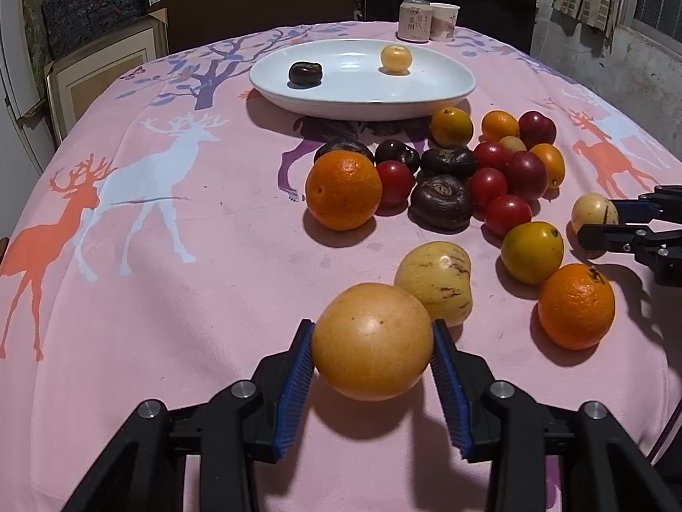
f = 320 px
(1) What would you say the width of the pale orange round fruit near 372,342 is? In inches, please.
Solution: 1.6 in
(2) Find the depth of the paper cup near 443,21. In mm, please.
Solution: 535 mm
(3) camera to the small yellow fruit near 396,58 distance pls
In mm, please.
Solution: 363 mm
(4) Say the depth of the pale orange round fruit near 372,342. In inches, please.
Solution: 3.9 in
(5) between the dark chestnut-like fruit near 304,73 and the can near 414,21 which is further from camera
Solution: the can
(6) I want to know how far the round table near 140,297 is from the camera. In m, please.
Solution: 0.152 m
